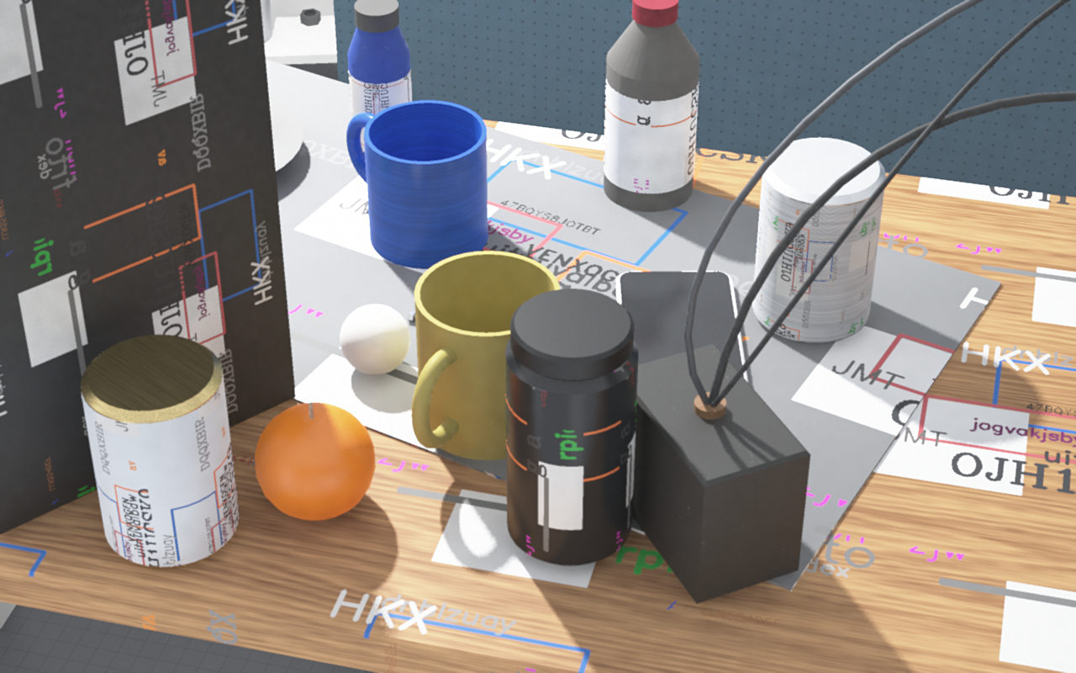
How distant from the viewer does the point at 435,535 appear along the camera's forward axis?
3.718ft

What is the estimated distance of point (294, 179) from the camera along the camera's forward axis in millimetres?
1425

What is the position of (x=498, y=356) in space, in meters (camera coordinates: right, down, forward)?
(-0.022, 0.011, 1.137)

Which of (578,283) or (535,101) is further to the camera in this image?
(535,101)

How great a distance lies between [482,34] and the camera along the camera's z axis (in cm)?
179.5

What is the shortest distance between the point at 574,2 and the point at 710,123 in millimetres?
160

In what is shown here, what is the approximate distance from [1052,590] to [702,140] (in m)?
0.78

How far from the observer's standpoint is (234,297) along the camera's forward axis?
1.16m

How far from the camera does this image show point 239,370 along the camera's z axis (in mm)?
1188

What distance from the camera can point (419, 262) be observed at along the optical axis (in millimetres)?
1335

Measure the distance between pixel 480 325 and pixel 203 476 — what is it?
217mm

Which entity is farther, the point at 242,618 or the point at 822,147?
the point at 822,147

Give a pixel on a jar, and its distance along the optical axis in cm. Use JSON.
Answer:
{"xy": [571, 426], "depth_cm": 104.4}

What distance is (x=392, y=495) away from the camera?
3.805ft

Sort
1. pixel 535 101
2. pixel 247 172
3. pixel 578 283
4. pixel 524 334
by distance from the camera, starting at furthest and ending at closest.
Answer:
pixel 535 101, pixel 578 283, pixel 247 172, pixel 524 334

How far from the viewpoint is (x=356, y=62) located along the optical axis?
54.57 inches

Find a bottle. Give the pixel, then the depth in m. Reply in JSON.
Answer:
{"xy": [651, 111], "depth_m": 1.345}

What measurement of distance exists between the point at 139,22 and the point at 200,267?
0.523 ft

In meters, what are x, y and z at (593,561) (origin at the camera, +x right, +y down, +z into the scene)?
(0.030, 0.122, 1.104)
